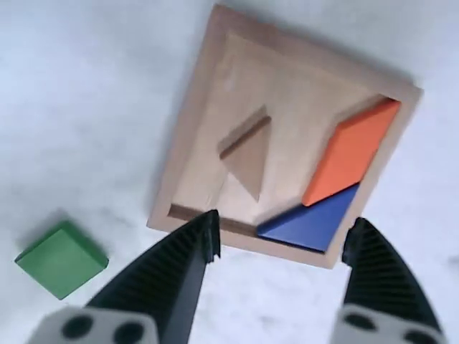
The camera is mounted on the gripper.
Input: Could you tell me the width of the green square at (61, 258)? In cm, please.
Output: 4 centimeters
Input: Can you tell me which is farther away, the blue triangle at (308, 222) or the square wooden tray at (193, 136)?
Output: the blue triangle
